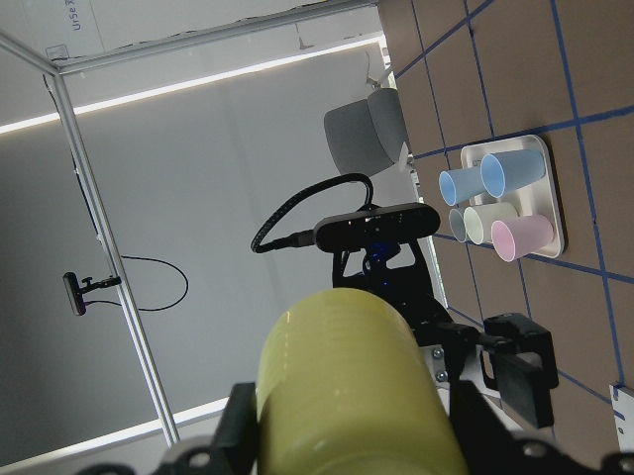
> Looking at this photo, what's the depth of the spot at pixel (563, 148)?
It's about 73.0 cm away.
> Looking at this photo, what's the depth of the spot at pixel (559, 30)?
It's about 66.5 cm away.
> Looking at this photo, what's the depth of the spot at pixel (51, 335)?
It's about 230.3 cm away.
> Looking at this photo, what's the depth of the spot at pixel (228, 139)?
It's about 217.9 cm away.
> Looking at this photo, what's the depth of the spot at pixel (548, 295)?
It's about 88.4 cm away.
